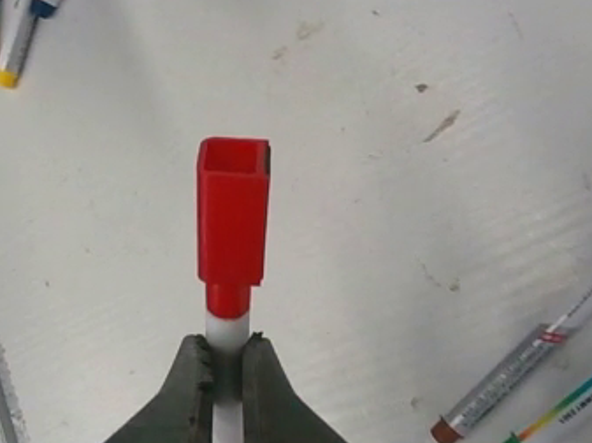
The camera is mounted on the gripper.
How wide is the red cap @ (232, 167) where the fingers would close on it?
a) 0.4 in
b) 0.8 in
a) 0.4 in
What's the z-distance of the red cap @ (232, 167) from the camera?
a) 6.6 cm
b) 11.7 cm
b) 11.7 cm
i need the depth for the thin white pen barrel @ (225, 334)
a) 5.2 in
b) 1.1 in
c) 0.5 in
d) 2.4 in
a) 5.2 in
